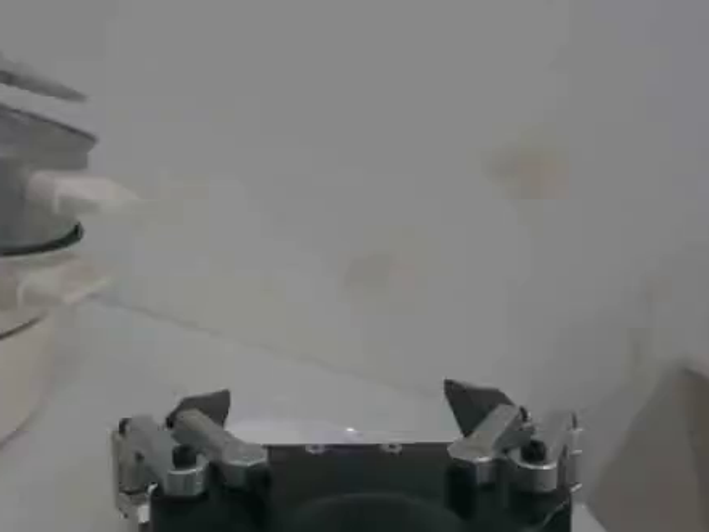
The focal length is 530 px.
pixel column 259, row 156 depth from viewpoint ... 0.648 metres
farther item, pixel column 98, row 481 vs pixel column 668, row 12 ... Pixel column 668, row 12
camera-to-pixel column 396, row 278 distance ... 0.681 metres
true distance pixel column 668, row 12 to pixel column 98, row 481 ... 0.767 metres
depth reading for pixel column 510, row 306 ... 0.694 metres
